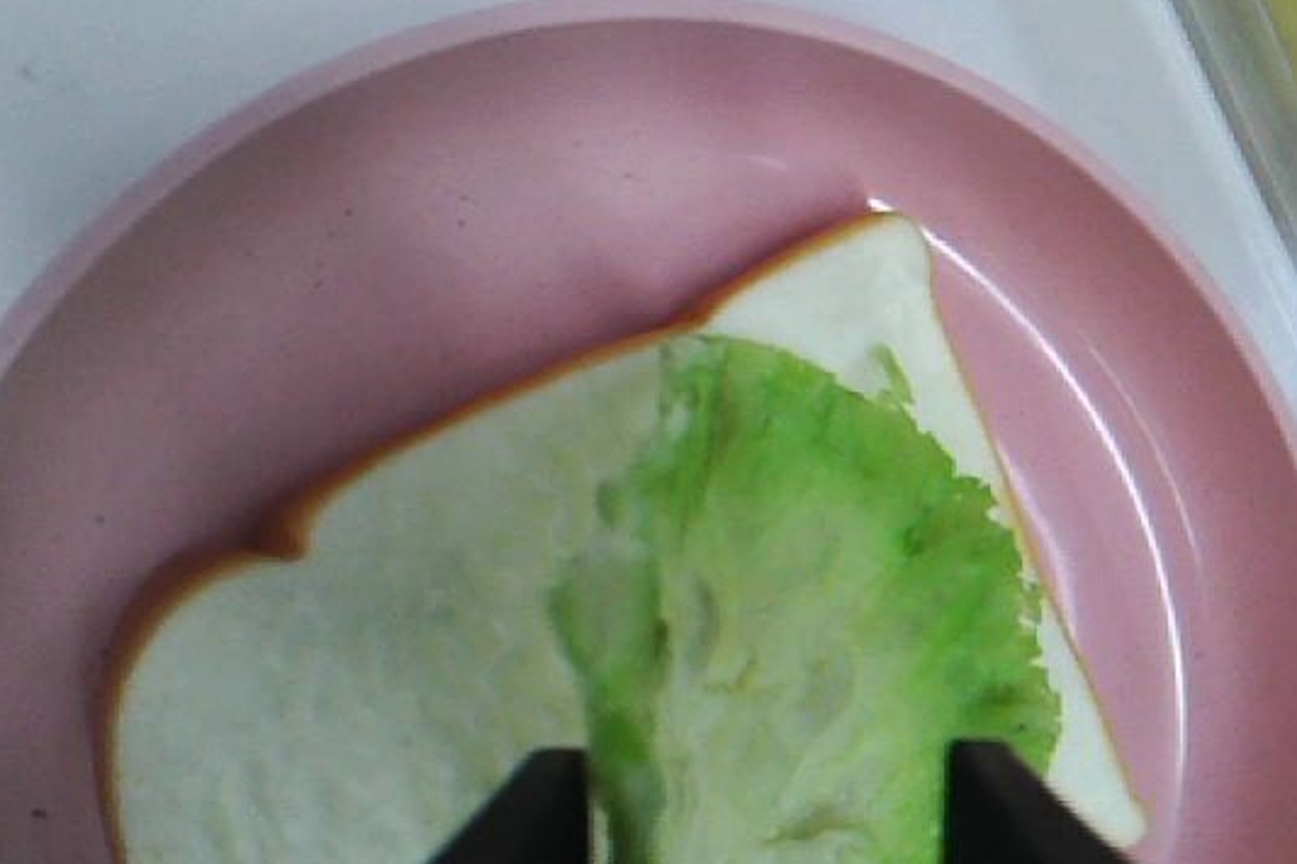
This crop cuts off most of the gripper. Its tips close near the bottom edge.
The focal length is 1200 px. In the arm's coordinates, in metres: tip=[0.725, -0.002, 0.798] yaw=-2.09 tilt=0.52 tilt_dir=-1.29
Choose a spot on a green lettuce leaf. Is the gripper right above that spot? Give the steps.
Green lettuce leaf: pixel (792, 716)
Going straight down, the gripper lands at: (646, 755)
Error right in the picture ≈ 0.021 m
Error up in the picture ≈ 0.003 m
Picture right, in the arm's axes = (cos(yaw), sin(yaw)) = (cos(-2.09), sin(-2.09)) = (-0.496, -0.868)
Picture up, in the arm's axes = (-sin(yaw), cos(yaw)) = (0.868, -0.496)
Move = error right × picture right + error up × picture up = 0.021 × (-0.496, -0.868) + 0.003 × (0.868, -0.496) = (-0.008, -0.020) m
Goal = tip + move = (0.725, -0.002) + (-0.008, -0.020) = (0.717, -0.022) m
Distance to move = √((-0.008)² + (-0.020)²) = 0.022 m
Lined up (within 0.02 m)? 0.022 ≥ 0.02, so no
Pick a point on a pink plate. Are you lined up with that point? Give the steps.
Pink plate: pixel (478, 227)
Going straight down, the gripper lands at: (646, 755)
Error right in the picture ≈ -0.019 m
Error up in the picture ≈ 0.071 m
Picture right, in the arm's axes = (cos(yaw), sin(yaw)) = (cos(-2.09), sin(-2.09)) = (-0.496, -0.868)
Picture up, in the arm's axes = (-sin(yaw), cos(yaw)) = (0.868, -0.496)
Move = error right × picture right + error up × picture up = -0.019 × (-0.496, -0.868) + 0.071 × (0.868, -0.496) = (0.071, -0.019) m
Goal = tip + move = (0.725, -0.002) + (0.071, -0.019) = (0.796, -0.021) m
Distance to move = √(0.071² + (-0.019)²) = 0.073 m
Lined up (within 0.02 m)? 0.073 ≥ 0.02, so no
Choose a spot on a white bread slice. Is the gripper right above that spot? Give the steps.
White bread slice: pixel (356, 689)
Going straight down, the gripper lands at: (646, 755)
Error right in the picture ≈ -0.035 m
Error up in the picture ≈ 0.010 m
Picture right, in the arm's axes = (cos(yaw), sin(yaw)) = (cos(-2.09), sin(-2.09)) = (-0.496, -0.868)
Picture up, in the arm's axes = (-sin(yaw), cos(yaw)) = (0.868, -0.496)
Move = error right × picture right + error up × picture up = -0.035 × (-0.496, -0.868) + 0.010 × (0.868, -0.496) = (0.026, 0.025) m
Goal = tip + move = (0.725, -0.002) + (0.026, 0.025) = (0.751, 0.023) m
Distance to move = √(0.026² + 0.025²) = 0.036 m
Lined up (within 0.02 m)? 0.036 ≥ 0.02, so no
